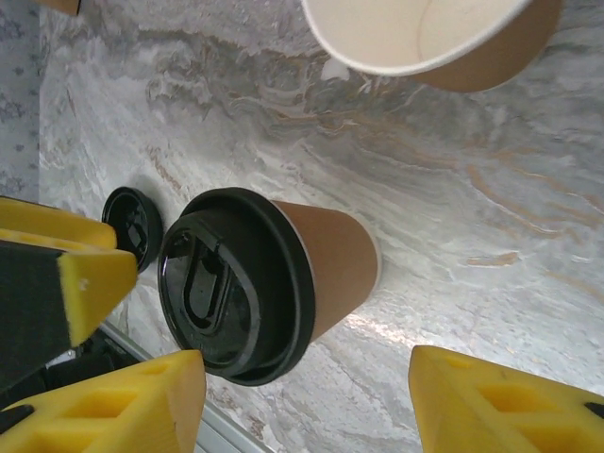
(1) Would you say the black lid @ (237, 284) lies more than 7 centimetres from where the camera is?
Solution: Yes.
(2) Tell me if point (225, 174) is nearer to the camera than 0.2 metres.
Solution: No.
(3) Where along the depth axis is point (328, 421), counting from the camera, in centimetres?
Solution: 25.7 centimetres.
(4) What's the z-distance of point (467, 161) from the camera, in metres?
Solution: 0.191 metres.
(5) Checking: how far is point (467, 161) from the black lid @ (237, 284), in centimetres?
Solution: 13.4 centimetres.
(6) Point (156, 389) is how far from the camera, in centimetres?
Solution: 6.9 centimetres.
